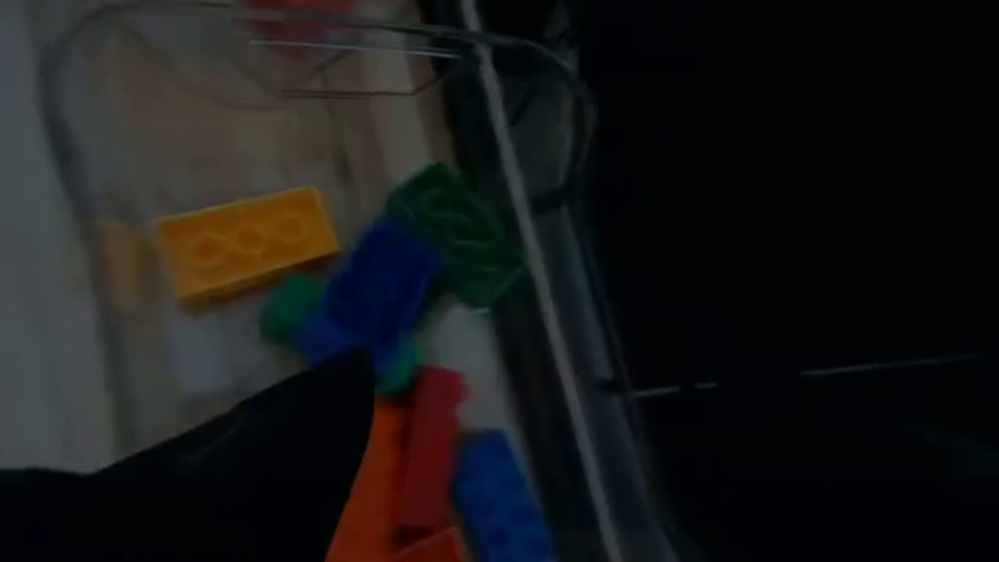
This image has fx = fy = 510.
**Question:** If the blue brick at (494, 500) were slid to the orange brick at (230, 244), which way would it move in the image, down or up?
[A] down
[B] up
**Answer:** [B] up

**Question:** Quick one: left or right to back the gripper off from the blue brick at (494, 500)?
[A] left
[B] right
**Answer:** [B] right

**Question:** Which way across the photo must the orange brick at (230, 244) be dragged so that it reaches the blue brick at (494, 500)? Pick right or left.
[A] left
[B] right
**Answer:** [B] right

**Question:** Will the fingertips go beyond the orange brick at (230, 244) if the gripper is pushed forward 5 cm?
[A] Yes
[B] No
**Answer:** [B] No

